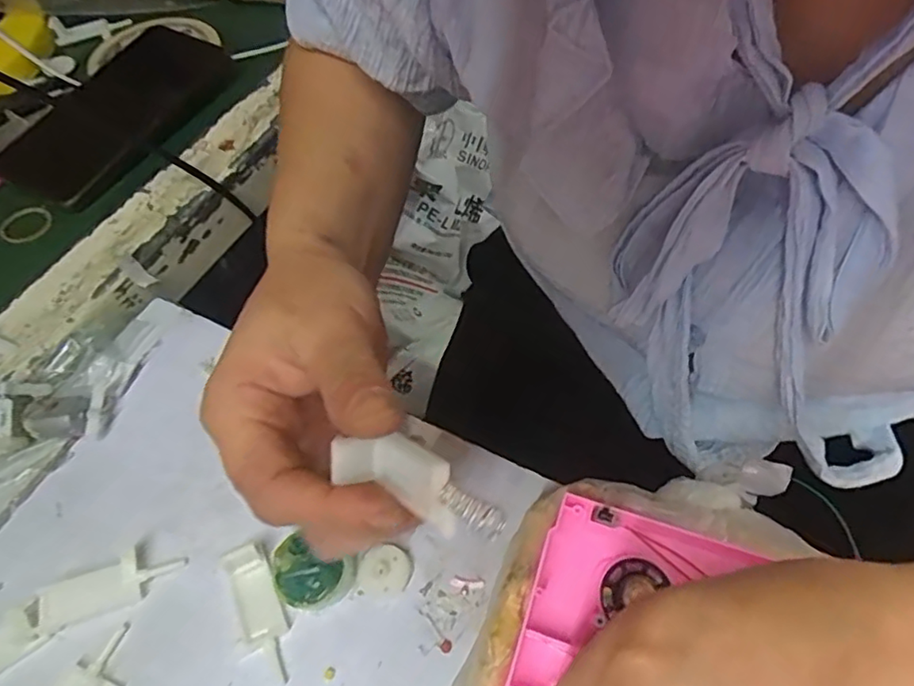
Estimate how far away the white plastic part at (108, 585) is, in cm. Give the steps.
Edge pixels: (34, 626), (185, 559)
Physical size ≈ 7.4 cm
Size in the image = √((185 - 34)² + (626 - 559)²) = 165 px
Focal length ≈ 600 px
Distance = focal length · physical size / size in the image = 600 · 7.4 / 165 = 26.9 cm
